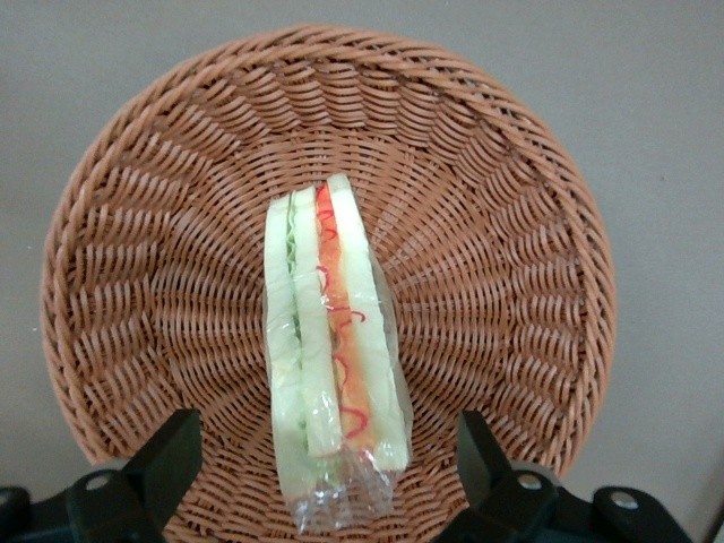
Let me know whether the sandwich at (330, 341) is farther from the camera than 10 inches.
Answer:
no
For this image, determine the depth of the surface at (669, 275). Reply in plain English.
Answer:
The camera's distance to the surface at (669, 275) comes out to 10.7 inches.
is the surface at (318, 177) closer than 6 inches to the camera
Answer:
no
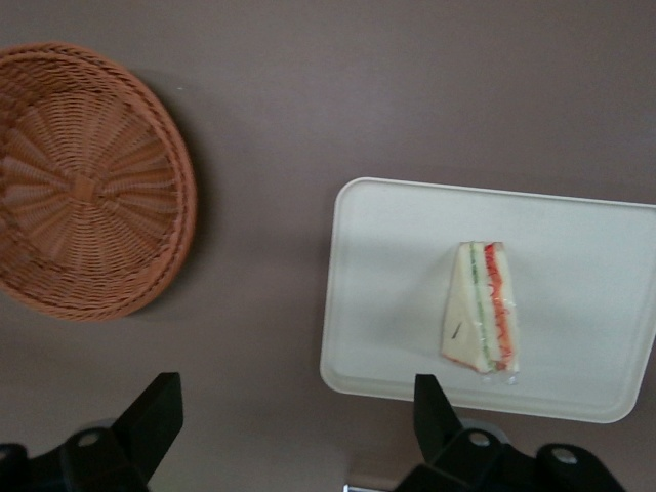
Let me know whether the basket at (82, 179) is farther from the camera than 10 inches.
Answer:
yes
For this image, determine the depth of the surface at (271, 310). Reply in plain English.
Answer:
The camera's distance to the surface at (271, 310) comes out to 19.2 inches.
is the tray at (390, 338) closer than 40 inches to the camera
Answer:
yes
